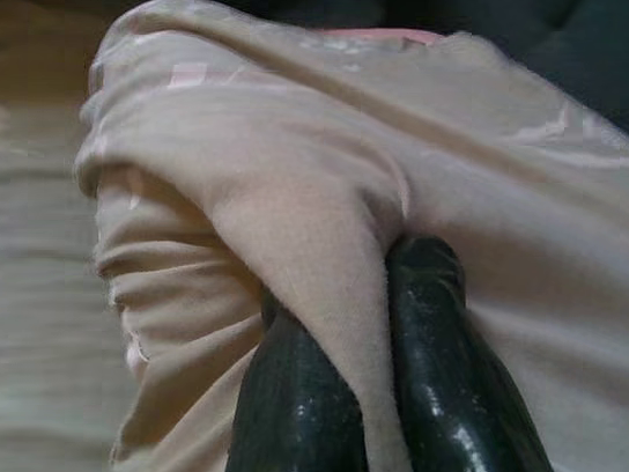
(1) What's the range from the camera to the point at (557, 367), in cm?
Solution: The point at (557, 367) sits about 9.6 cm away.
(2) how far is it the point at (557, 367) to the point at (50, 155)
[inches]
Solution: It's about 16.9 in.
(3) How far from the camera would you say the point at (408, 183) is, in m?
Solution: The point at (408, 183) sits about 0.103 m away.
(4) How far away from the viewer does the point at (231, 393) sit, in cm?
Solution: 8.3 cm from the camera.
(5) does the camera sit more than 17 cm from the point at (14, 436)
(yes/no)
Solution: yes
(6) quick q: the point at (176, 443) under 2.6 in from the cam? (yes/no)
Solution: no
